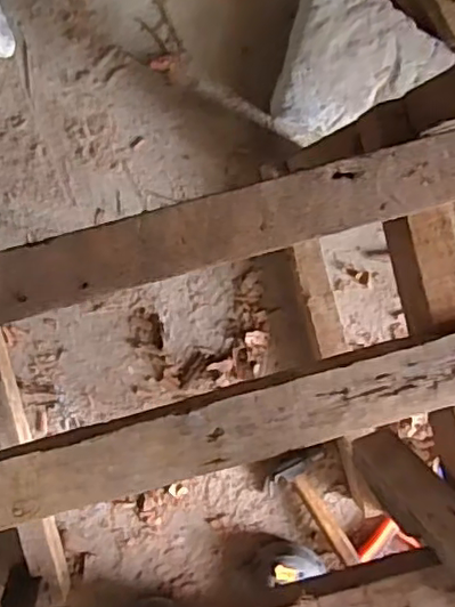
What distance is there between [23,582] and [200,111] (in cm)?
66.2

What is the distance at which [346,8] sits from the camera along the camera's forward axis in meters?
0.843

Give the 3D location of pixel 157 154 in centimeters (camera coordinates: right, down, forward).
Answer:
(-9.7, -19.7, 89.1)

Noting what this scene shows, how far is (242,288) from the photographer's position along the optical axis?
2.988 feet

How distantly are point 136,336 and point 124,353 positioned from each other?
0.093ft

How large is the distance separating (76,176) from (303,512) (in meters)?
0.563

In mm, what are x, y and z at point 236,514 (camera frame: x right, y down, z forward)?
(9, 302, 944)

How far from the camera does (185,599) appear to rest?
3.050 feet

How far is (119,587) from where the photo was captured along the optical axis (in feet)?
3.002

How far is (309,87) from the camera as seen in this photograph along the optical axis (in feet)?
2.799

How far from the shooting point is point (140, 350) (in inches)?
35.45

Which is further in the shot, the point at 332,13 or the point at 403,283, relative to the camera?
the point at 332,13

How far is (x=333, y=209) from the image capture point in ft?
1.786

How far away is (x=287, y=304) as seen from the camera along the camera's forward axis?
2.947 ft

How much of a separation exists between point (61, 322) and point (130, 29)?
0.394 metres

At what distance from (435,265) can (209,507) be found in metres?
0.520

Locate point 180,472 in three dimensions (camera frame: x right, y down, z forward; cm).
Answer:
(-4.1, 14.3, 55.2)

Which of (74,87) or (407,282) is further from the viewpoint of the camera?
(74,87)

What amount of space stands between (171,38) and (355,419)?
22.43 inches

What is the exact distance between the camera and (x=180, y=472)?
0.552m
